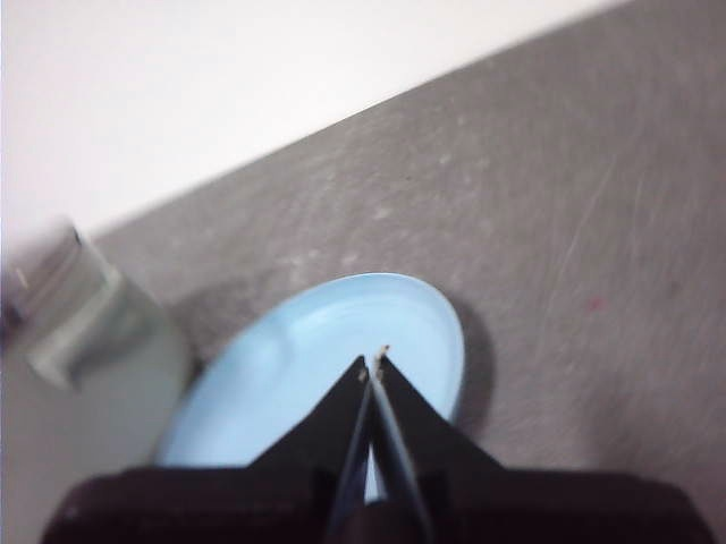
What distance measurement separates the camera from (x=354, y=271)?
425 mm

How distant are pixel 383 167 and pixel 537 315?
0.318m

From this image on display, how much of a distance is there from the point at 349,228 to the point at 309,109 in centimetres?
37.4

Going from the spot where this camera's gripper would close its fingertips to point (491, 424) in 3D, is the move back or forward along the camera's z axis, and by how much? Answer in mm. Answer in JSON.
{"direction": "forward", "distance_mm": 118}

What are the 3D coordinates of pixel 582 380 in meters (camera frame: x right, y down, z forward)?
(0.101, 0.053, 0.246)

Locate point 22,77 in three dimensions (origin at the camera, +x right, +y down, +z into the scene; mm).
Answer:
(-555, -306, 811)

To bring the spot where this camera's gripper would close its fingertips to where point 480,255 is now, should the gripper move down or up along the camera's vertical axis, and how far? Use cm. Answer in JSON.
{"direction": "up", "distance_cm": 3.6}

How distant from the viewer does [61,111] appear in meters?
0.842

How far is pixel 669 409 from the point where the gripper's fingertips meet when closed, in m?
0.153

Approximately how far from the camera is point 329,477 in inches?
2.78

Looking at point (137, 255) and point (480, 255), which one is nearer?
point (480, 255)

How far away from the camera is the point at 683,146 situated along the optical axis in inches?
13.44

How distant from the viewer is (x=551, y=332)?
27.6 cm

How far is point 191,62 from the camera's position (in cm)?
76.4

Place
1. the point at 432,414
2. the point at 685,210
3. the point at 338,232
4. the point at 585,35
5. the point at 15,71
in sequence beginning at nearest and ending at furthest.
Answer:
the point at 432,414, the point at 685,210, the point at 338,232, the point at 585,35, the point at 15,71

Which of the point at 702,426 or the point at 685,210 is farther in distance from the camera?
the point at 685,210

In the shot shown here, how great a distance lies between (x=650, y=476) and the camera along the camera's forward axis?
7.86 inches

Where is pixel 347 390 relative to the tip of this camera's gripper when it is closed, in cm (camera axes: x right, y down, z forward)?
(-0.5, -0.1, -2.7)

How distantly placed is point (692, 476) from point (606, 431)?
0.036 m

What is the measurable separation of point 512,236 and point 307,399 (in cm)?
17.7

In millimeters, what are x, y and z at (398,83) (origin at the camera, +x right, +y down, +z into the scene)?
(39, -272, 745)

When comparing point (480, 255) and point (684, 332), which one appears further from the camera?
point (480, 255)

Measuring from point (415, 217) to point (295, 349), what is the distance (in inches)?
6.20

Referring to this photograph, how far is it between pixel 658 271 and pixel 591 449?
11.0cm

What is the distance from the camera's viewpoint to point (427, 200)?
45.7 centimetres

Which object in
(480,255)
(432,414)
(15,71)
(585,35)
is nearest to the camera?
(432,414)

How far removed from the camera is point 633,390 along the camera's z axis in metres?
0.230
